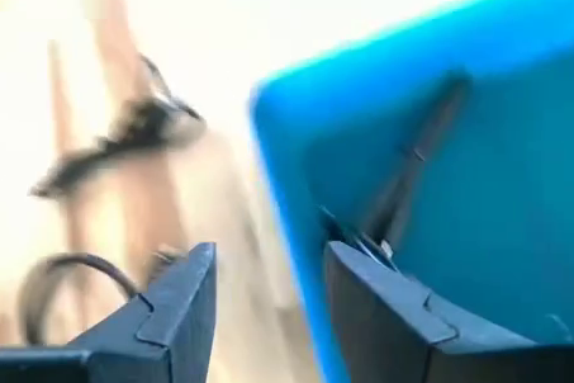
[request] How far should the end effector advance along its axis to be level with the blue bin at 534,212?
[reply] 3.7 inches
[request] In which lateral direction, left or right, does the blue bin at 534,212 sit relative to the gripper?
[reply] right
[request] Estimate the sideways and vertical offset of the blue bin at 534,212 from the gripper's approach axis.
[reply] 5.6 inches right, 1.2 inches down
